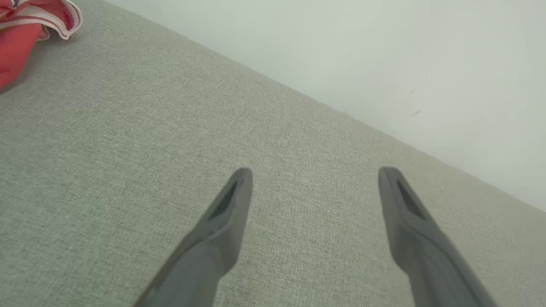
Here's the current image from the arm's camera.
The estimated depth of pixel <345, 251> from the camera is 237 mm.
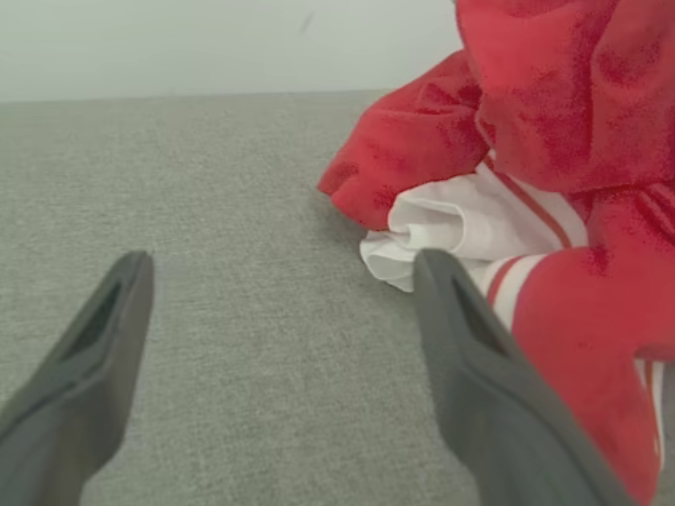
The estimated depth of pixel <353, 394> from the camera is 215 mm.
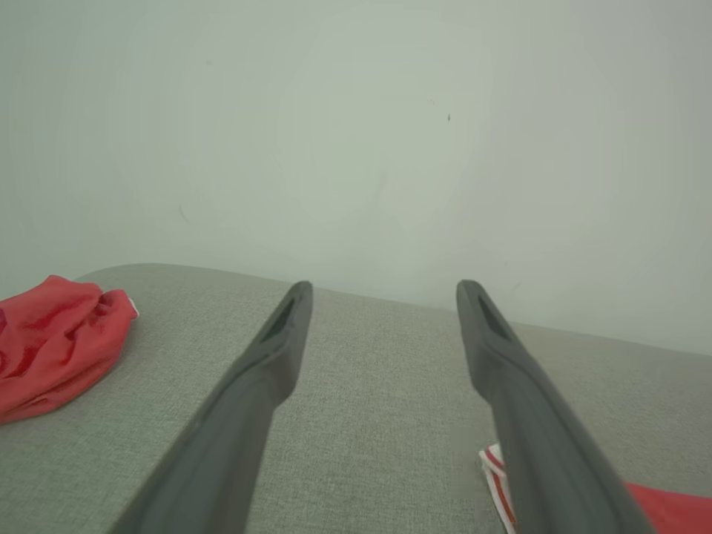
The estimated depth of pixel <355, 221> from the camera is 617 mm.
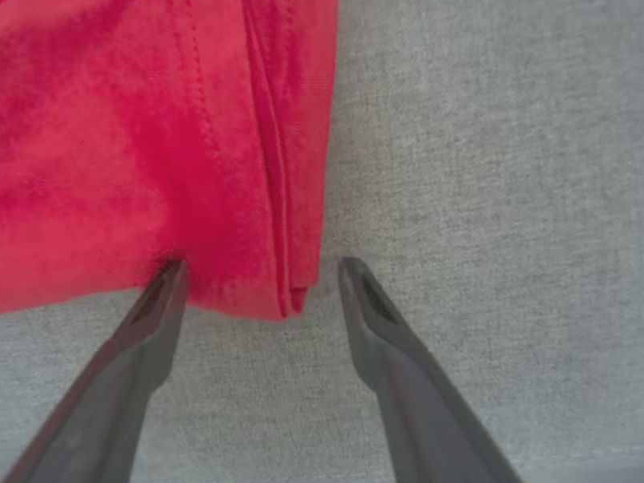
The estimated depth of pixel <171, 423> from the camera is 111 mm.
